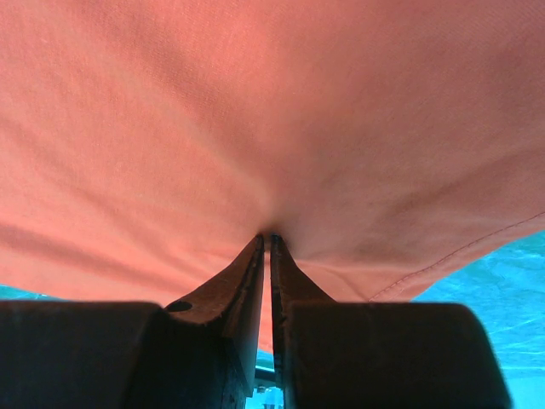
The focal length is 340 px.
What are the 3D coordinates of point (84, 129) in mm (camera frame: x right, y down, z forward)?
(-63, -23, 107)

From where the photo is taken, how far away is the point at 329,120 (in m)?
0.094

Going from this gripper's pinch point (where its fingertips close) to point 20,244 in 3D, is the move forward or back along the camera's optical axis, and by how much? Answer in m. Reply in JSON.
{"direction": "forward", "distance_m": 0.025}

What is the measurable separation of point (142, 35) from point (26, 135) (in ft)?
0.207

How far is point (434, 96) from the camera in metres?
0.084

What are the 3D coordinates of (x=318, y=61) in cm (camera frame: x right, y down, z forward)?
(0.9, -3.4, 8.0)

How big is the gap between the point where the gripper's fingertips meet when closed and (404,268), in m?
0.065

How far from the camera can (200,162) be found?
0.113m

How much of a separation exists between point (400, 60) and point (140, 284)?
18.8 centimetres

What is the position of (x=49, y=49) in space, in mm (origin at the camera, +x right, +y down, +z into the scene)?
(-59, -39, 85)

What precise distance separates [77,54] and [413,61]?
0.274ft

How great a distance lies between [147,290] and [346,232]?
0.138 metres

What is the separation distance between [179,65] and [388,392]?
8.3 cm

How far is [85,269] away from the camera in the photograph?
19.3 centimetres

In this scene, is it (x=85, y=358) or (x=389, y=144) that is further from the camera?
(x=389, y=144)

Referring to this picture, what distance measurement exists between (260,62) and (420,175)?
6.2 centimetres

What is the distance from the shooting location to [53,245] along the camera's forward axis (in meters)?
0.174

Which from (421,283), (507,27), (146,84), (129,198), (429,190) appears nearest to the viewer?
(507,27)

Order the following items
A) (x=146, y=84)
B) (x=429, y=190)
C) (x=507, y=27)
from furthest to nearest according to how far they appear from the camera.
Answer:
(x=429, y=190)
(x=146, y=84)
(x=507, y=27)

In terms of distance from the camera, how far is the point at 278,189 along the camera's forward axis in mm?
120

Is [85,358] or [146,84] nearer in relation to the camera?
[85,358]

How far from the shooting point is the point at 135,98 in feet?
0.311

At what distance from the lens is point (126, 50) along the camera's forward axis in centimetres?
8.2

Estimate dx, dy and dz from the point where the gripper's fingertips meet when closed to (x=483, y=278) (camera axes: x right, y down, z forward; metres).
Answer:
(0.106, 0.019, 0.015)

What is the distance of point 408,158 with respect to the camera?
0.334 ft

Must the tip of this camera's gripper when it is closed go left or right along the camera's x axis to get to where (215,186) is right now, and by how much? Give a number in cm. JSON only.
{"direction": "left", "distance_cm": 1.8}

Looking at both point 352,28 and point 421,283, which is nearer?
point 352,28
